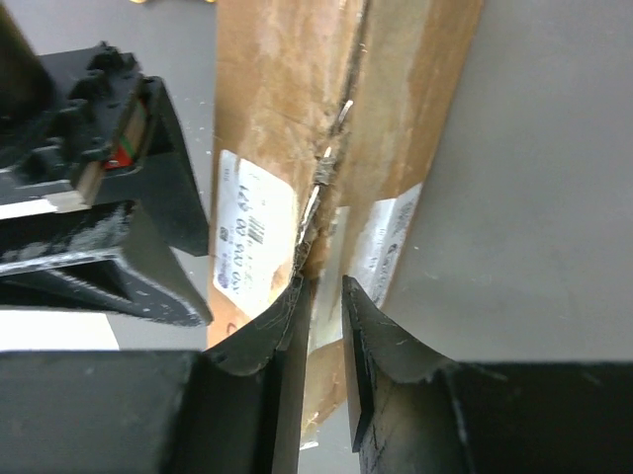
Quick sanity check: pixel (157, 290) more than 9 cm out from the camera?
yes

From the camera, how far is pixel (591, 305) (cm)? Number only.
15.7

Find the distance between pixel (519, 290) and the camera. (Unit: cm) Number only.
17.5

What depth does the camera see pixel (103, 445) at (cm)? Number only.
3.0

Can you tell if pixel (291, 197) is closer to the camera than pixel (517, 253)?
yes

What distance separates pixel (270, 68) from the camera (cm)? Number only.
13.4

